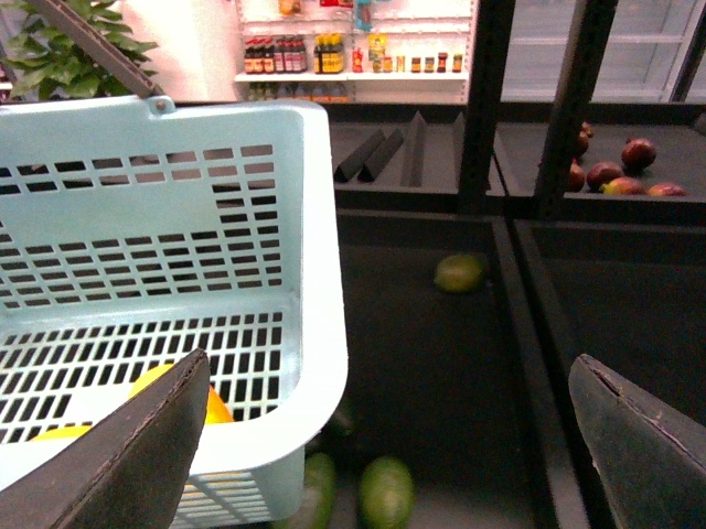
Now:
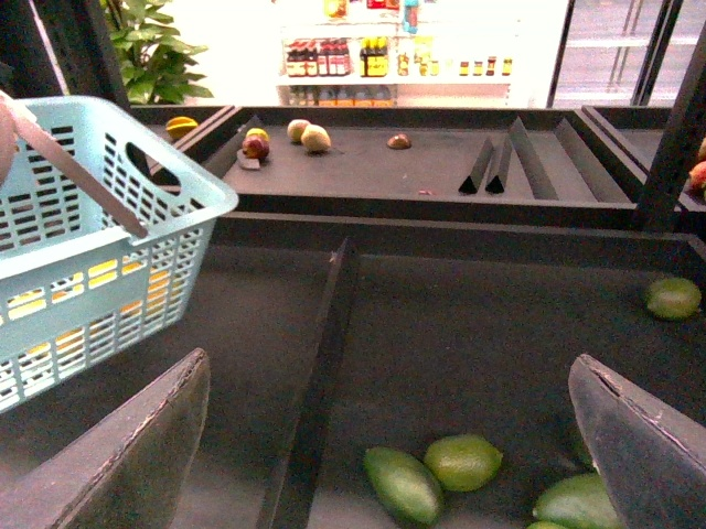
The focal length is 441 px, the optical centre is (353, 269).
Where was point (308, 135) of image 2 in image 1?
hidden
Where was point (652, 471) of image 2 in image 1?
on the gripper
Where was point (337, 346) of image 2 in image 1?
hidden
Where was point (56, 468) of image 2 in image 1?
on the gripper
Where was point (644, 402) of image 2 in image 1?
on the gripper
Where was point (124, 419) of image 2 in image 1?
on the gripper
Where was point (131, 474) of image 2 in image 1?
on the gripper
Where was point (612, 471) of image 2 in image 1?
on the gripper
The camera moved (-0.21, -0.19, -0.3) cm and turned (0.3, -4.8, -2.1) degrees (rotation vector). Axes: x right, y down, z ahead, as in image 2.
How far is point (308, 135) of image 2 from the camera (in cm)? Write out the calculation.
In image 1: hidden, so can't triangulate
Depth ≈ 129.1 cm
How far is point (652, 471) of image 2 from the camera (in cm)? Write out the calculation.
In image 1: it moves with the camera, so can't triangulate
Depth ≈ 7.5 cm
